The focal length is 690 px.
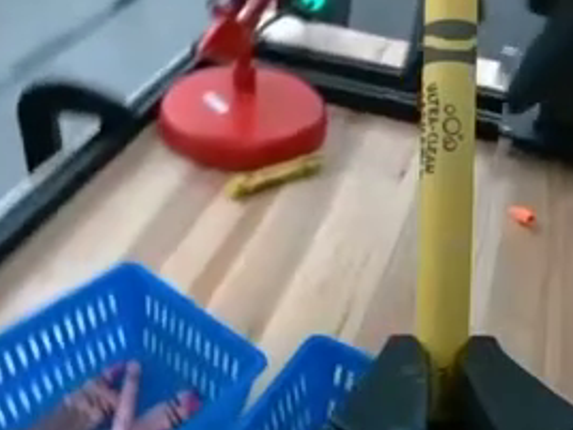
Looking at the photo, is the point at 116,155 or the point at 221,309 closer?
the point at 221,309

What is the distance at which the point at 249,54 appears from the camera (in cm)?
62.7

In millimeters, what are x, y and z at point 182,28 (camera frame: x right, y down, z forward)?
(-419, -769, 2996)

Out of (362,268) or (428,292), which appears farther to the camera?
(362,268)

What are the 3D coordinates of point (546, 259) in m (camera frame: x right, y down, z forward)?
(0.200, 0.034, 0.512)

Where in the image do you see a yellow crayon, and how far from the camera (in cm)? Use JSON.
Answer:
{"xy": [445, 118], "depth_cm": 10.1}

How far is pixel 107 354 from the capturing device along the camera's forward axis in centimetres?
41.5

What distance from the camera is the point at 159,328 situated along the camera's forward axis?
0.408 meters

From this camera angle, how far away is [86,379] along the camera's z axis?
0.407 meters

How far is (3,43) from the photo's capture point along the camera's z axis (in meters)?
2.818

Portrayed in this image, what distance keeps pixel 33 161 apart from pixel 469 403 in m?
0.608

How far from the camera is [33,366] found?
38.4 cm

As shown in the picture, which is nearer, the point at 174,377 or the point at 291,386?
the point at 291,386

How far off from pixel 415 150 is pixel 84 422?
0.378m

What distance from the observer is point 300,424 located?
1.223 ft

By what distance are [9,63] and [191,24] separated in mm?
744

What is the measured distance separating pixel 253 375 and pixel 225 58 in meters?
0.349

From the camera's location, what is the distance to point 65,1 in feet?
10.421
